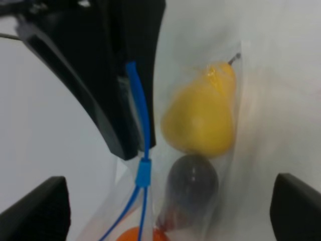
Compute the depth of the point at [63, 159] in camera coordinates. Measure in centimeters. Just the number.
46.7
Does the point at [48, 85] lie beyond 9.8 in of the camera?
Yes
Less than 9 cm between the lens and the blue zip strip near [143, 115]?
No
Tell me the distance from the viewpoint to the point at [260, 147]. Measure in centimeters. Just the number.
25.3
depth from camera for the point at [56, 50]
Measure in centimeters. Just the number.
10.3
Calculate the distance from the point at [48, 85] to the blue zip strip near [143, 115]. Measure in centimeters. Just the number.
36.2
